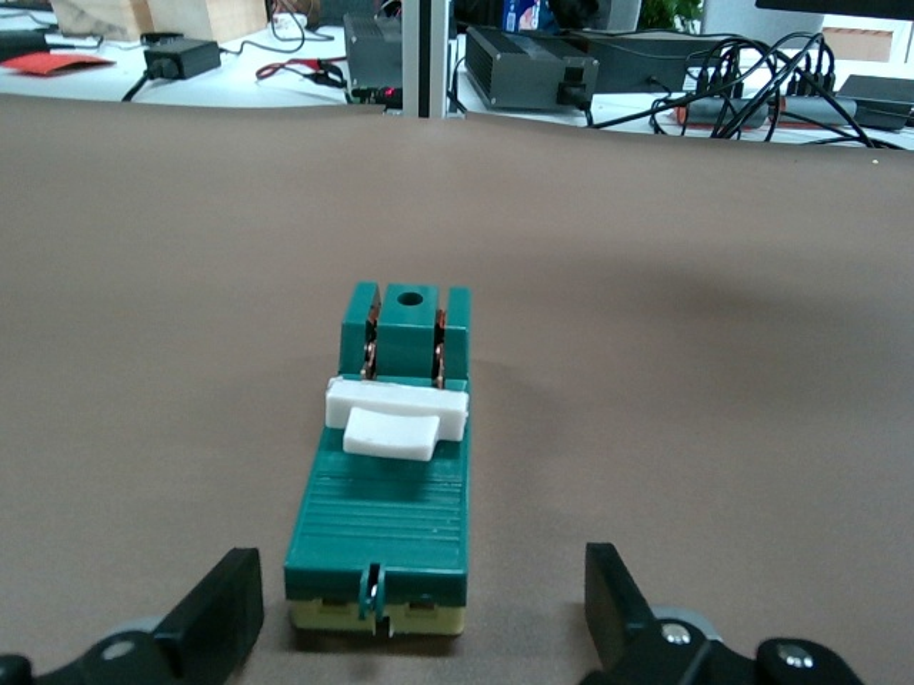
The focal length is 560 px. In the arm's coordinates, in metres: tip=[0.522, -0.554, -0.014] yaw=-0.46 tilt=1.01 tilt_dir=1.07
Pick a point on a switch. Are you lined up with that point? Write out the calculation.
Switch: pixel (384, 500)
Where the gripper would land if lowered straight down: (426, 557)
Gap right in the image ≈ -0.010 m
Gap up in the image ≈ -0.006 m, after correcting for the viewing angle (in raw pixels, the point is above the landing spot)
Image right, in the arm's axes = (cos(yaw), sin(yaw)) = (cos(-0.46), sin(-0.46)) = (0.896, -0.444)
Image up, in the arm's axes = (-sin(yaw), cos(yaw)) = (0.444, 0.896)
Move = gap right × image right + gap up × image up = -0.010 × (0.896, -0.444) + (-0.006) × (0.444, 0.896) = (-0.012, -0.001) m
New position = tip + move = (0.522, -0.554) + (-0.012, -0.001) = (0.510, -0.555) m
Distance to move = √((-0.012)² + (-0.001)²) = 0.012 m
Lined up (within 0.02 m)? 0.012 < 0.02, so yes
